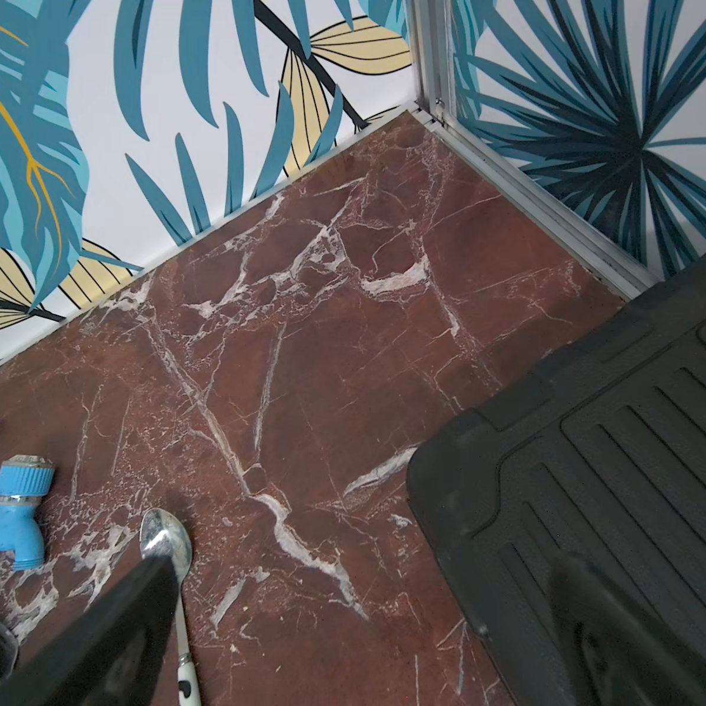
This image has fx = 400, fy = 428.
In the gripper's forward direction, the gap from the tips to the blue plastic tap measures 162 mm.
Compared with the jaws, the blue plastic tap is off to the left.
